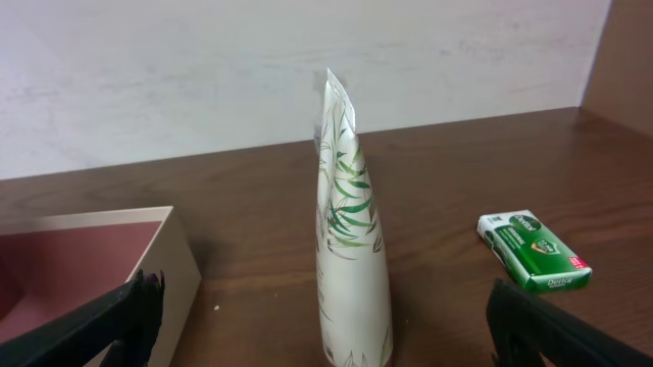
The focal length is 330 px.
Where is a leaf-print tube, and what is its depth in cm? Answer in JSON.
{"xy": [352, 269], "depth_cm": 17.6}
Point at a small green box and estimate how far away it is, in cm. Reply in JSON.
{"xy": [545, 266], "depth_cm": 27.4}
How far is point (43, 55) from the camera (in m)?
0.498
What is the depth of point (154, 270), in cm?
24.4
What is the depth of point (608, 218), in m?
0.354
